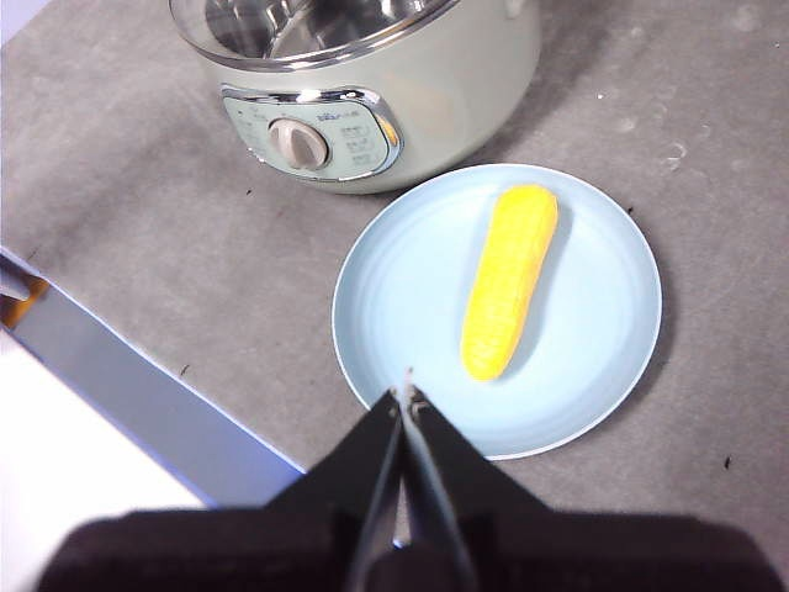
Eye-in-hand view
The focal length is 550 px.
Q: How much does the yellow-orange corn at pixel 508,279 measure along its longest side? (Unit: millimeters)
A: Roughly 128 millimeters
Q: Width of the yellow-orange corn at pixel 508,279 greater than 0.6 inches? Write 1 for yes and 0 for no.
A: 1
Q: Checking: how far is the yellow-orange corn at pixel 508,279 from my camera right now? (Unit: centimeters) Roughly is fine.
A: Roughly 33 centimeters
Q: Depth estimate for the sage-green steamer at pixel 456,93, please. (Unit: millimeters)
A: Roughly 349 millimeters
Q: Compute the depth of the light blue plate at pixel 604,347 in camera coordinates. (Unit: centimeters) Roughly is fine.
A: Roughly 33 centimeters
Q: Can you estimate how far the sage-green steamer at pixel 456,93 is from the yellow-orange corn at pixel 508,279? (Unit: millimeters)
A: Roughly 123 millimeters
